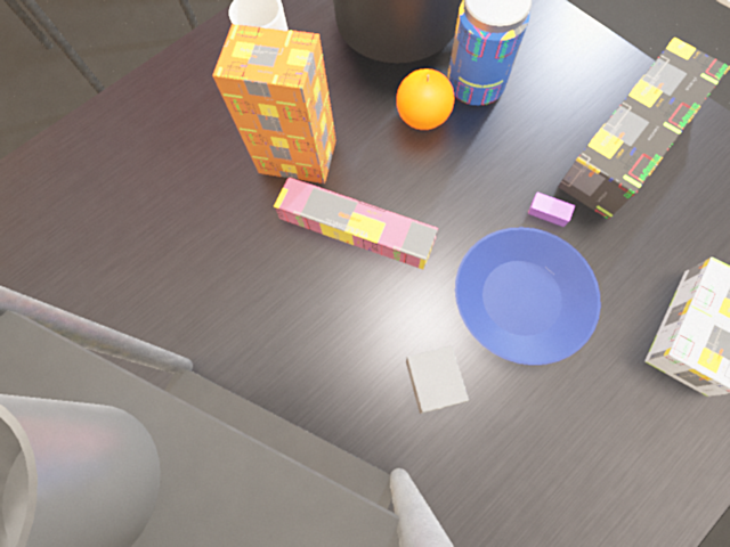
Question: Say whether the surface at x=267, y=313 is located less than 30 cm from the camera that shot this. Reply YES or NO.
Answer: NO

Question: distance from camera to the box seen at x=436, y=380 in cm?
Answer: 49.7 cm

Question: What's the range from the camera to the surface at x=510, y=374 in cm?
Answer: 53.6 cm

Question: how much behind the surface at x=510, y=342 is the surface at x=645, y=6
Give it in cm.
Answer: 106.1 cm

Question: Let me know the depth of the surface at x=277, y=128. Give it in cm.
Answer: 52.6 cm

Question: Which lies at the greater depth: the surface at x=688, y=511 or the surface at x=290, y=1?
Answer: the surface at x=290, y=1

Question: How long would a straight line from the box seen at x=436, y=380 to the surface at x=267, y=313 be in cm?
Answer: 21.8 cm

